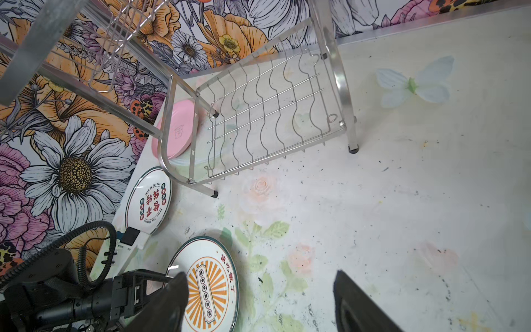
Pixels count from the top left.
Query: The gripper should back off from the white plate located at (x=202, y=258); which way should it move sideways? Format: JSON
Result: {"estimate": "right"}
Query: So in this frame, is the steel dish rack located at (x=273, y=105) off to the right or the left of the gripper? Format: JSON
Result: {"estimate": "right"}
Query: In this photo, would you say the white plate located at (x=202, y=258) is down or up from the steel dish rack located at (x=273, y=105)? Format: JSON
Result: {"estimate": "down"}
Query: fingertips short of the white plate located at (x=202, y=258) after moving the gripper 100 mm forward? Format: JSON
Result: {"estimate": true}
